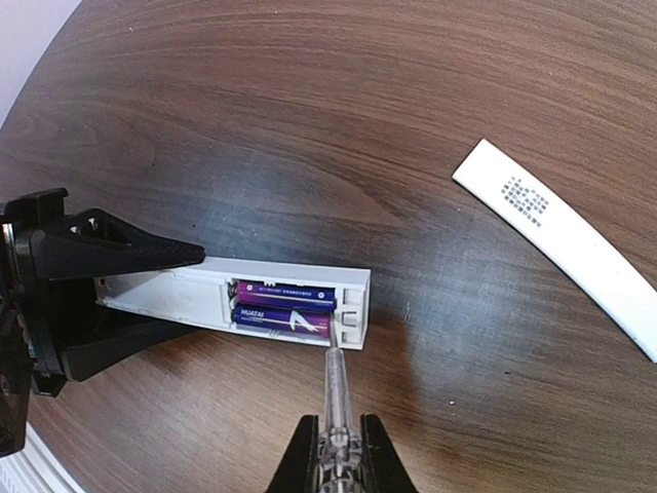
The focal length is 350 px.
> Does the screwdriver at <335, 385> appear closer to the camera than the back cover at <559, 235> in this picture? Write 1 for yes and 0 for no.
1
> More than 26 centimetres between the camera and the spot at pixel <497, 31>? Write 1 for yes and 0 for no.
0
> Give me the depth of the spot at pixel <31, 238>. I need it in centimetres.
Looks like 10.7 centimetres.
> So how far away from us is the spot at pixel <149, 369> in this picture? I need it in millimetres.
Around 186 millimetres.
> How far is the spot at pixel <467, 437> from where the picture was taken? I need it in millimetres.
Close to 139 millimetres.
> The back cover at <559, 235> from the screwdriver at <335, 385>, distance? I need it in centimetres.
It comes to 12.8 centimetres.
